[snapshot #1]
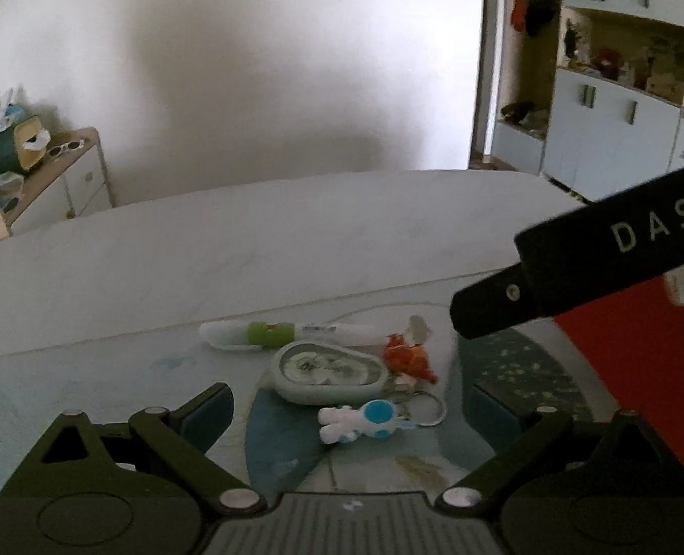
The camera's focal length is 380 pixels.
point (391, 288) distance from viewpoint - 0.350 m
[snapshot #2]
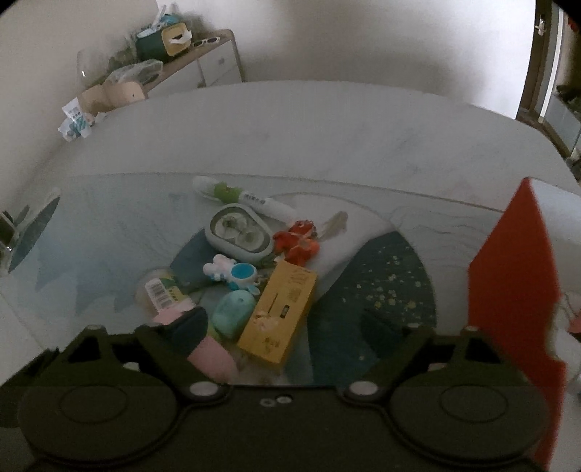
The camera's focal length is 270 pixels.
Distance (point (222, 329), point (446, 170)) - 0.305 m
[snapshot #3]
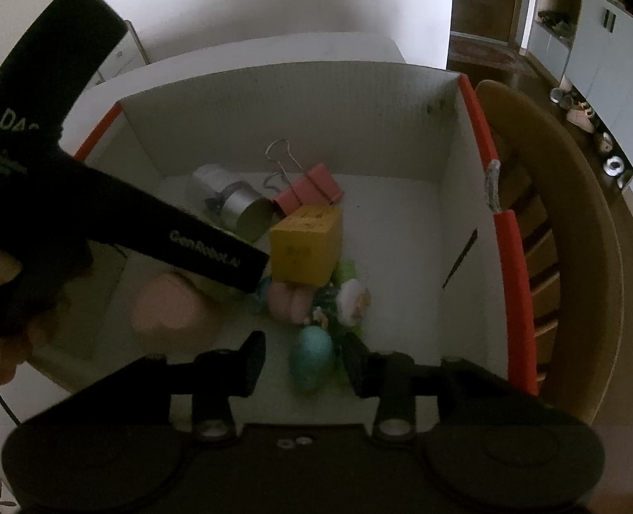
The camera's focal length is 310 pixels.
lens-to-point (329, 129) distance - 0.246 m
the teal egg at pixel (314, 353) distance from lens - 0.167 m
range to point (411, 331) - 0.204 m
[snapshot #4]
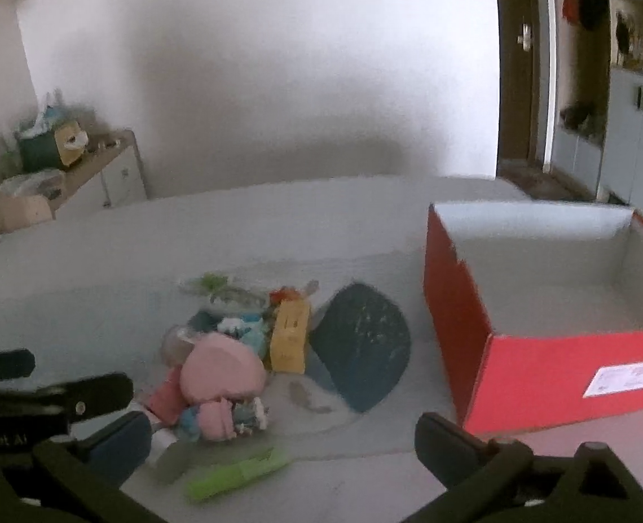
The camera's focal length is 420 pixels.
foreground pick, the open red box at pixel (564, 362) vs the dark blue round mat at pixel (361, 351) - the open red box
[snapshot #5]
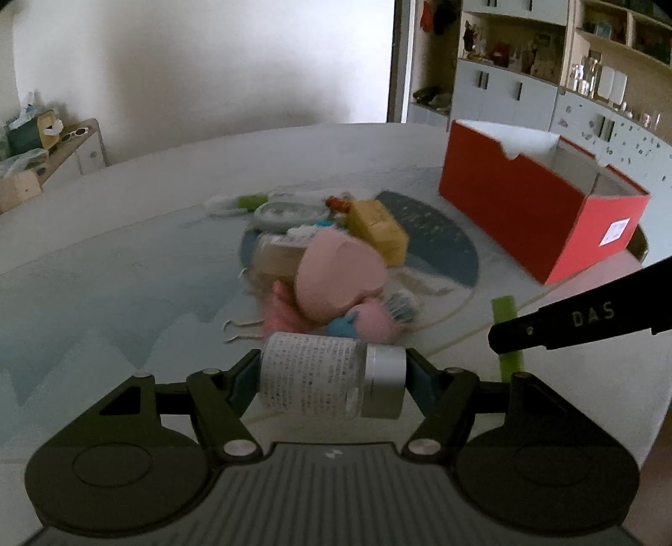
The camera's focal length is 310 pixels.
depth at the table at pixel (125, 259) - 0.274 m
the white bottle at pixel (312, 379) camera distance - 0.113 m
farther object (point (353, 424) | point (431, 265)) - point (431, 265)
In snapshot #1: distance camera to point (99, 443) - 0.070 m
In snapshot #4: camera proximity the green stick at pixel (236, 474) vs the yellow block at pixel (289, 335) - the green stick
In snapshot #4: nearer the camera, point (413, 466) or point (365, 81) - point (413, 466)
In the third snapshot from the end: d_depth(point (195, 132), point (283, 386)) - 0.063 m
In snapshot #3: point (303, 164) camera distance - 0.279 m
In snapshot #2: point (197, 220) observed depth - 0.269 m
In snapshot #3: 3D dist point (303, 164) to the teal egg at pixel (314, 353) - 0.181 m
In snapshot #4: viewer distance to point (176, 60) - 1.140 m
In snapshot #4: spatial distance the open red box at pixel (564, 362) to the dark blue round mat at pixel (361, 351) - 0.179 m
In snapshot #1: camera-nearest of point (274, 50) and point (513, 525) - point (513, 525)
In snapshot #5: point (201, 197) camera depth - 0.373 m
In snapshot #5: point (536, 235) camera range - 0.259 m
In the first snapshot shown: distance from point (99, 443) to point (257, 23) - 1.145 m
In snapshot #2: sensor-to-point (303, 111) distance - 0.386 m
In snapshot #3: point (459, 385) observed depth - 0.071 m
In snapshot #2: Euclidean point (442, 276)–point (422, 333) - 0.151 m
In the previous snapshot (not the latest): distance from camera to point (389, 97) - 1.222 m
